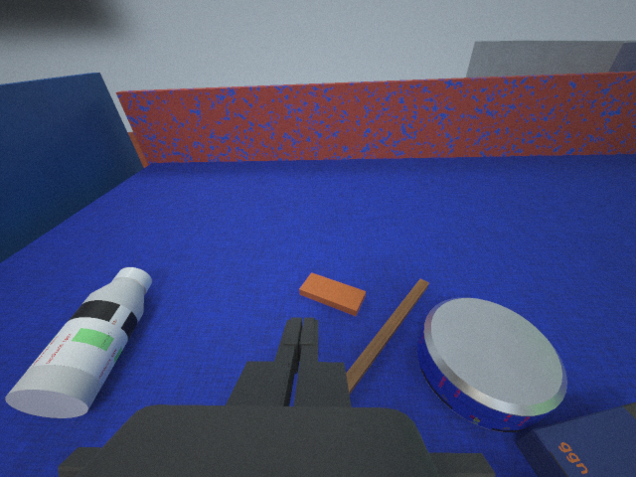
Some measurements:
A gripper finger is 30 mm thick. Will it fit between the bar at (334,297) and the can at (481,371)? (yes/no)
yes

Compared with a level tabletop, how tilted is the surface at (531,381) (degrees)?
0

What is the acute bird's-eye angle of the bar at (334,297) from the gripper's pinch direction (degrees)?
27

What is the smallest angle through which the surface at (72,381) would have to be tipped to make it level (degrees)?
53

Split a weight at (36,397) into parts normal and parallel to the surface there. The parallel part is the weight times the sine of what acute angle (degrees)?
90

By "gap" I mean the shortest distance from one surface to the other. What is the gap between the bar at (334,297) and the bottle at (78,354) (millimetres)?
142

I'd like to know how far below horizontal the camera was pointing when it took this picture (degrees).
37

